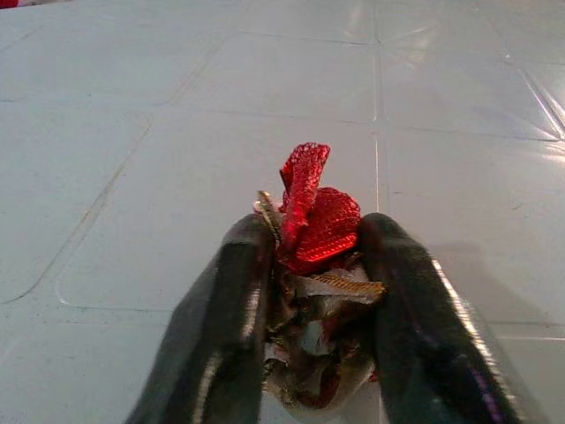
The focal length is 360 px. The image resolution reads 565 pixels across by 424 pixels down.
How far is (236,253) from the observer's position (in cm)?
7.5

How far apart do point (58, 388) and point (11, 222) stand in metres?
0.075

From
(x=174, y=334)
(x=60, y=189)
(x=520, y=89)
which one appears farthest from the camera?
(x=520, y=89)

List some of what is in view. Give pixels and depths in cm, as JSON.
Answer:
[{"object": "trash", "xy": [313, 233], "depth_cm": 8.8}]

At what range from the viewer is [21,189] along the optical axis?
0.495ft

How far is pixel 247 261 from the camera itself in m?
0.073

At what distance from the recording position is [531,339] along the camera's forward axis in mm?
116

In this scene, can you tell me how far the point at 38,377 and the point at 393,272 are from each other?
0.100 meters

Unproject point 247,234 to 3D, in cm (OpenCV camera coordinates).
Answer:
(-0.8, 0.7, 8.3)

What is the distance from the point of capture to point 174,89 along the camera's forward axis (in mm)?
219

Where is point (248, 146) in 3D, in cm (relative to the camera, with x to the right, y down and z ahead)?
(-1.8, -3.0, 18.2)

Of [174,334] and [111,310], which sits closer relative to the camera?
[174,334]

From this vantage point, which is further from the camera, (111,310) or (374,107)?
(374,107)

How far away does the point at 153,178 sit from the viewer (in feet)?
0.526

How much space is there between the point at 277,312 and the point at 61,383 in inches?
2.59

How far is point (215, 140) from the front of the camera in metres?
0.184

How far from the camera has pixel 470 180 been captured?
0.174 metres

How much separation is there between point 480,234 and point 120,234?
14.5 cm
